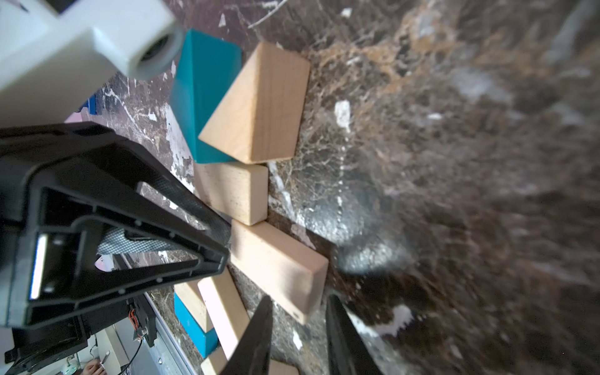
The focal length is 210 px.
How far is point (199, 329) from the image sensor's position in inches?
7.36

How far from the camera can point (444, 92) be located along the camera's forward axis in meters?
0.065

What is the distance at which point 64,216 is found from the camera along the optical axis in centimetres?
7.6

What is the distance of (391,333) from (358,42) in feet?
0.358

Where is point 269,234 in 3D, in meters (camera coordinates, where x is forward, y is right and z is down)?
(0.113, -0.015, 0.023)

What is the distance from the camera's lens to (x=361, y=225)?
0.089m

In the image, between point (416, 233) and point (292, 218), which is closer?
point (416, 233)

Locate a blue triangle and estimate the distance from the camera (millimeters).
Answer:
[205, 97], 105 millimeters

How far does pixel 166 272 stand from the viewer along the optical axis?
0.348ft

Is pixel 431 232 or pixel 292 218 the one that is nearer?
pixel 431 232

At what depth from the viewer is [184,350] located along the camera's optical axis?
0.274 metres

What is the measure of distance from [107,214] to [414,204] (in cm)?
11.9

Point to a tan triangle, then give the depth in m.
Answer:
(260, 107), 0.079 m

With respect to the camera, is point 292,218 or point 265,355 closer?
point 265,355

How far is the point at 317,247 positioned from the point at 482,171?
70 mm

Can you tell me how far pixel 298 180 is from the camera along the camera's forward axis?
0.106m

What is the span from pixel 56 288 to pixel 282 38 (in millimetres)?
140

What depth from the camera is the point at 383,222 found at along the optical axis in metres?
0.083

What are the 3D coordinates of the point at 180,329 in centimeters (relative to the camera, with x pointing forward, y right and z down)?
(26.9, -15.0, 16.9)
